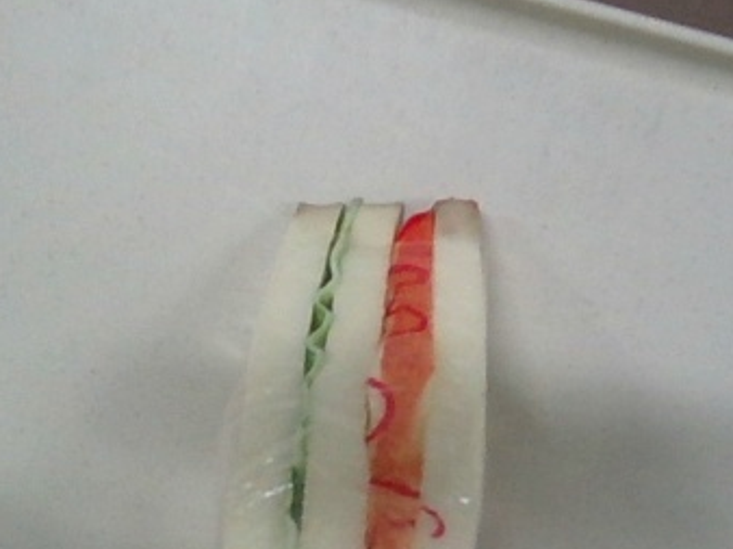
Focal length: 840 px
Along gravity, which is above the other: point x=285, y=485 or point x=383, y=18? point x=285, y=485
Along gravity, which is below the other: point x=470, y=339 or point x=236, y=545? point x=470, y=339
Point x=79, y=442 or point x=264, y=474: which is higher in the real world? point x=264, y=474
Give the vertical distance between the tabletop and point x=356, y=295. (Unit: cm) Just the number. 5
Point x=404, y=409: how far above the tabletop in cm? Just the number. 7
